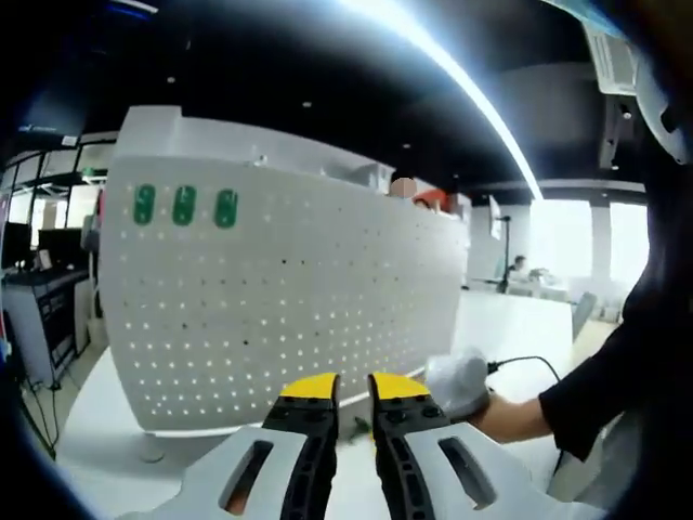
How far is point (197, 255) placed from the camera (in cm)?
21.6

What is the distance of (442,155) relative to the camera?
125.90 inches

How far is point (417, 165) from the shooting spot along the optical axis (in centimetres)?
351.8

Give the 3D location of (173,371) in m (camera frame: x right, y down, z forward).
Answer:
(-0.218, 0.131, 0.198)

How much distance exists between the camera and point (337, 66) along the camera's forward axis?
161.5 cm

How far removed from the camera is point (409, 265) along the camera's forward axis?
42.4cm

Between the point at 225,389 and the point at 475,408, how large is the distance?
1.033 ft

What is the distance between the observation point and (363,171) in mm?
2951

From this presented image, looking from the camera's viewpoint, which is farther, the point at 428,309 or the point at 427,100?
the point at 427,100

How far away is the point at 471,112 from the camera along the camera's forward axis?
7.047 ft

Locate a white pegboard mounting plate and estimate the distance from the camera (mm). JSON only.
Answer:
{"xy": [292, 293], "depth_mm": 292}

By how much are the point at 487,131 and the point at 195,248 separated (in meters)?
3.624

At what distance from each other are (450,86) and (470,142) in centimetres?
122.4

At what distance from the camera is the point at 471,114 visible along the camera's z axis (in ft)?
7.163

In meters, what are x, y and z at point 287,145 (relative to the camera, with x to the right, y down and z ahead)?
(-0.806, -1.506, 2.573)

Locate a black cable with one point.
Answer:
[494, 366]

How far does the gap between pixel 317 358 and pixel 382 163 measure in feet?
11.904

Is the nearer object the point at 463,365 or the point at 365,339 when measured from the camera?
the point at 463,365

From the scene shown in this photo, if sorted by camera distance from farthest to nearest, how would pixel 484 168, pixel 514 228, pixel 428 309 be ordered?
1. pixel 514 228
2. pixel 484 168
3. pixel 428 309
